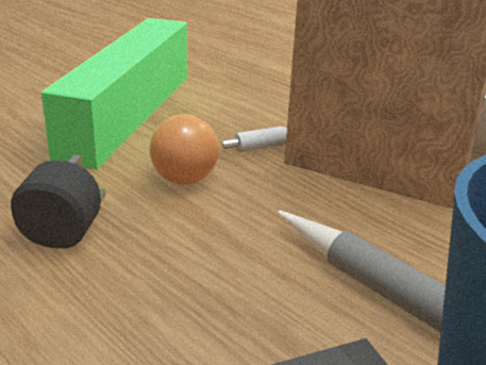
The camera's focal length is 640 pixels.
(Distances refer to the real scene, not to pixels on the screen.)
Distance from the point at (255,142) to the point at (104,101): 97 millimeters
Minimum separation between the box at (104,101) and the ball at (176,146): 33 millimeters
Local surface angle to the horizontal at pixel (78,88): 0 degrees
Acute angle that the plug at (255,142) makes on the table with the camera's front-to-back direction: 67 degrees
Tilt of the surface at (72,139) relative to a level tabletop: 90 degrees
